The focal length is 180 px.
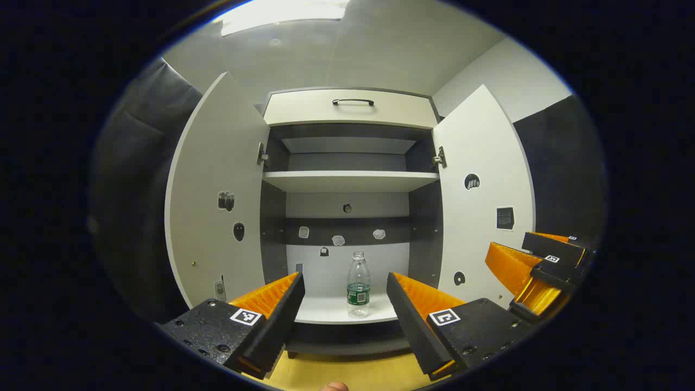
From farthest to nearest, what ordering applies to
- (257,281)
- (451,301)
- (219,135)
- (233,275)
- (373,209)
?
(373,209) → (257,281) → (233,275) → (219,135) → (451,301)

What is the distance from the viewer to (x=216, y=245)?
202mm

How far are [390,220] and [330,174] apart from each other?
350 mm

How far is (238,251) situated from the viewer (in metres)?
0.262

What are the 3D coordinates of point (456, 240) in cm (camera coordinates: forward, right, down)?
(33.5, 25.4, 11.0)

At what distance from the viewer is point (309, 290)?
575 millimetres

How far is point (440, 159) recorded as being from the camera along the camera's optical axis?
400 millimetres

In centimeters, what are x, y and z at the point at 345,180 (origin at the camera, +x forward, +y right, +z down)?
(47.3, -0.2, -5.6)

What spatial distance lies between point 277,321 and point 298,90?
585 millimetres

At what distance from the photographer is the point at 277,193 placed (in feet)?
1.800

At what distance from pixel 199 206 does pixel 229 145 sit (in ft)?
0.434

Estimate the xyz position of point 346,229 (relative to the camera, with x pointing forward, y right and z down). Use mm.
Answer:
(640, 1, 132)

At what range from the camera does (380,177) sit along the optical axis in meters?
0.442

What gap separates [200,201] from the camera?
174 millimetres

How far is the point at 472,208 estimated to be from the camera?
0.946 feet

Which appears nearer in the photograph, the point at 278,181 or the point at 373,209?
the point at 278,181

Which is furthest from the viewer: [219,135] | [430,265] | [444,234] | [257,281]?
[430,265]

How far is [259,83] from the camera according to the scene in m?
1.323

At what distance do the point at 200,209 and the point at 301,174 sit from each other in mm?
270

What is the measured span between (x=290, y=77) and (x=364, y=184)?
1.704 meters

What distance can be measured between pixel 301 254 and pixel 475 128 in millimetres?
702

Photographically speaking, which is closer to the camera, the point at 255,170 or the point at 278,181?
the point at 255,170

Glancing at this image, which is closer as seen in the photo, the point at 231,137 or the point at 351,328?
the point at 231,137
